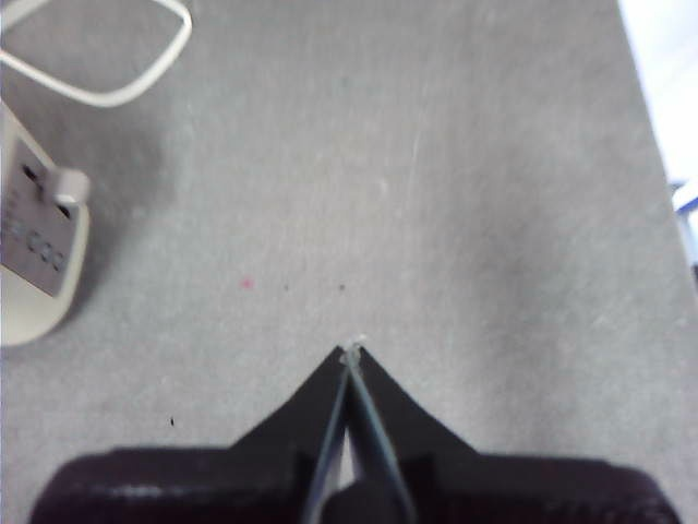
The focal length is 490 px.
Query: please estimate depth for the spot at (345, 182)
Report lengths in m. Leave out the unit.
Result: 0.507
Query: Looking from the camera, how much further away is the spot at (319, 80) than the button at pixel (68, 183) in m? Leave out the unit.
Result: 0.207
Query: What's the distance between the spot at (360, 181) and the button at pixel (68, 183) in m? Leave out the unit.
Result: 0.266
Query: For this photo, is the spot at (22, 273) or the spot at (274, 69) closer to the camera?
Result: spot at (22, 273)
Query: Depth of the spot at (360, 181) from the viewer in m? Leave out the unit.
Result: 0.510
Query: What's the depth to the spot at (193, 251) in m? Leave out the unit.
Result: 0.461
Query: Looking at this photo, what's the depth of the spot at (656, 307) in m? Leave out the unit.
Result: 0.508
